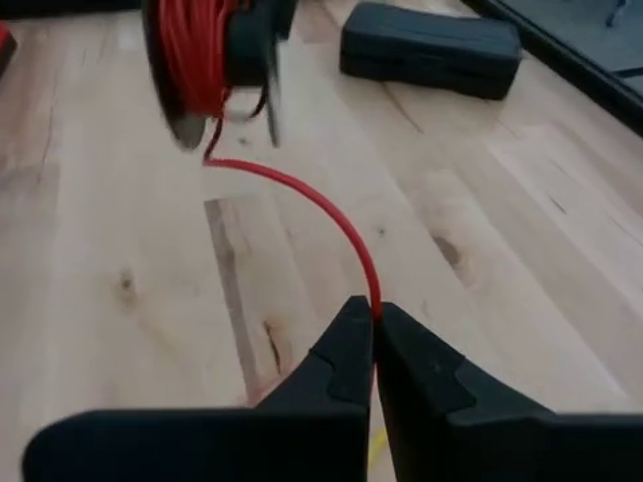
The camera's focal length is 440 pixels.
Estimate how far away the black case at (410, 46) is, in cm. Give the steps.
Actual size ≈ 15.5 cm
Opposite edges: (342, 36), (519, 63)
Apparent size = √((519 − 342)² + (63 − 36)²) = 179 px
Depth = focal length × actual size / apparent size = 440 × 15.5 / 179 = 38.1 cm
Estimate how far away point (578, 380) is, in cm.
21.6
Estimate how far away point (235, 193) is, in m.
0.294
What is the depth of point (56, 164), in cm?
30.6
